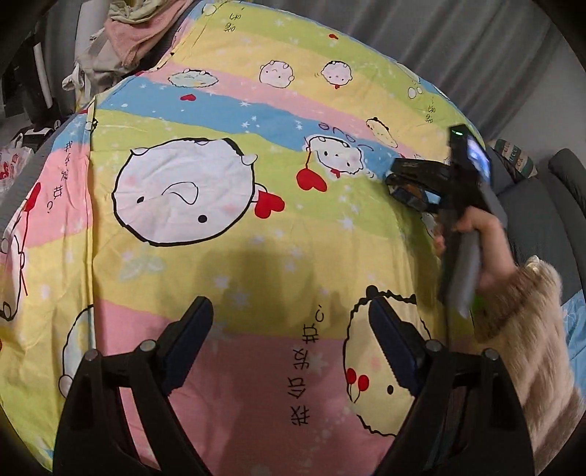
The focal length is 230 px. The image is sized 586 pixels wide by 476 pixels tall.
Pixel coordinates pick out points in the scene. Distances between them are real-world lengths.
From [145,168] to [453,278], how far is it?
1.040ft

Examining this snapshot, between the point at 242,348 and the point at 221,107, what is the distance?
1.070 ft

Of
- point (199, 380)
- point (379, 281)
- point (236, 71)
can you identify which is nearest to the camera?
point (199, 380)

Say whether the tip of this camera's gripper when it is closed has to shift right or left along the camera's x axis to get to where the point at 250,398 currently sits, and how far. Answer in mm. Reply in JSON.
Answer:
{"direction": "left", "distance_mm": 28}

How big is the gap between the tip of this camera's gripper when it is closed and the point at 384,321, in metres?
0.056

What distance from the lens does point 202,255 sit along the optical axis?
0.545ft

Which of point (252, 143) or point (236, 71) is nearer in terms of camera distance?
point (252, 143)

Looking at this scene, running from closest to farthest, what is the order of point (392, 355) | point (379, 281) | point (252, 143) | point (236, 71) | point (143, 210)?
point (392, 355)
point (143, 210)
point (379, 281)
point (252, 143)
point (236, 71)

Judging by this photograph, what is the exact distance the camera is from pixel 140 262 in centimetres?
14.0

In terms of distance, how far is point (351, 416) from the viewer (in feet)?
0.417

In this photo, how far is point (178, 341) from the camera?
7.4 cm

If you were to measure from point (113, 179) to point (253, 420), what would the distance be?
0.237 metres

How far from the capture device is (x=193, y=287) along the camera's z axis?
150 millimetres

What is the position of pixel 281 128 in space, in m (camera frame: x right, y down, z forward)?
(-0.019, -0.167, 0.307)

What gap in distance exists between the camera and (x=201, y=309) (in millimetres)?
97

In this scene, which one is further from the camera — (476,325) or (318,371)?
(476,325)

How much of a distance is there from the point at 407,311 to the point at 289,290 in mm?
131

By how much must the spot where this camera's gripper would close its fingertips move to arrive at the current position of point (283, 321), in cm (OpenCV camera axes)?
(-0.7, 2.6, 3.0)

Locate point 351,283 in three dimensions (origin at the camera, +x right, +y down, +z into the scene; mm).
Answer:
(53, 40, 202)

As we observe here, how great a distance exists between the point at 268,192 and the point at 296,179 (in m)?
0.046

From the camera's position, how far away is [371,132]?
1.456 feet

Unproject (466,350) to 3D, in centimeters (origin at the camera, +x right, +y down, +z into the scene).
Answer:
(22.8, 14.6, 20.4)

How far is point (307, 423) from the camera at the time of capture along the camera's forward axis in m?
0.117

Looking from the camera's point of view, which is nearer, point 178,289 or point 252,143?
point 178,289

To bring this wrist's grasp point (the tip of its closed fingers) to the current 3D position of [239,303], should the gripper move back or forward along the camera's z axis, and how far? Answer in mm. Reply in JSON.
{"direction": "forward", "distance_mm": 26}

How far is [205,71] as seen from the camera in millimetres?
345

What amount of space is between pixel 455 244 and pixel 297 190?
17.7 cm
